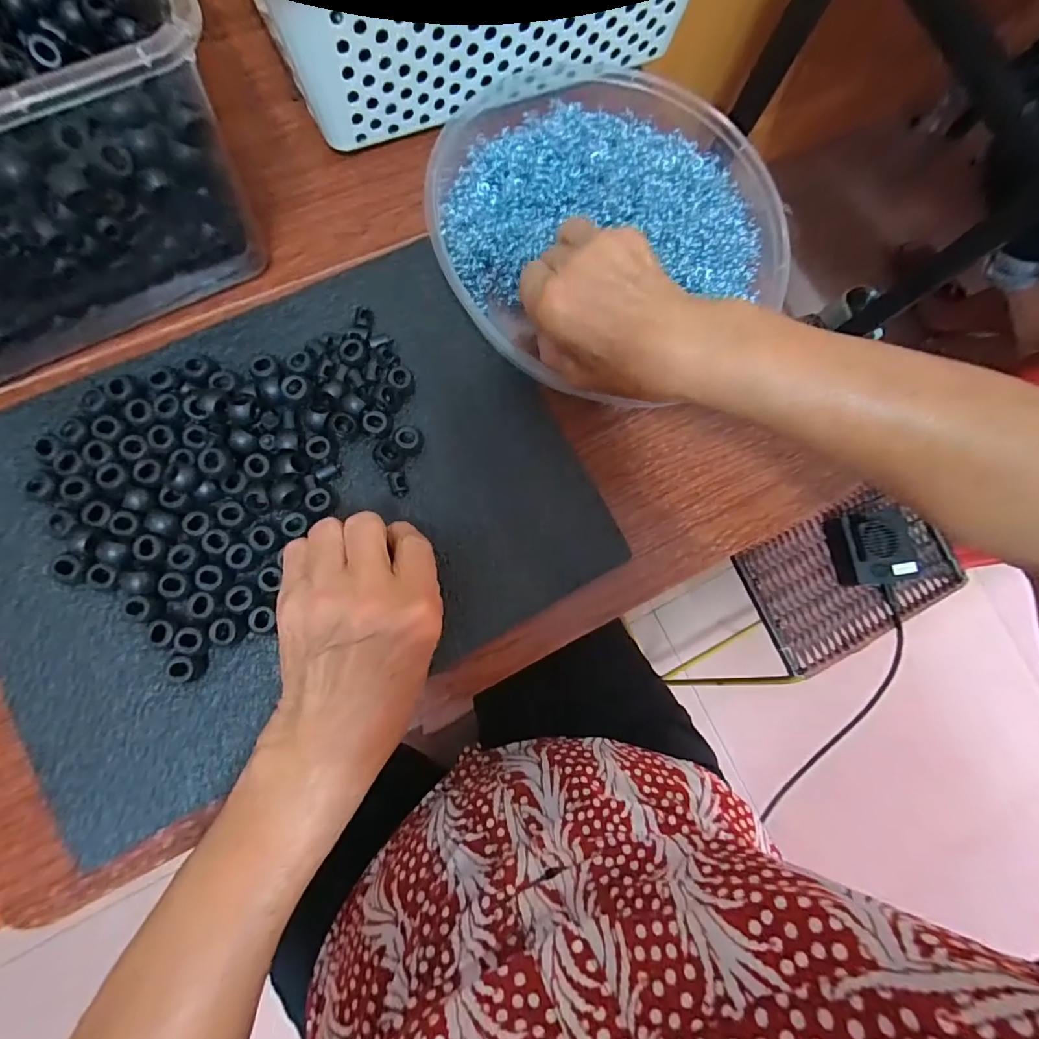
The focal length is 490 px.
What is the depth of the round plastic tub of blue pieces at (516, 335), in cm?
32.5
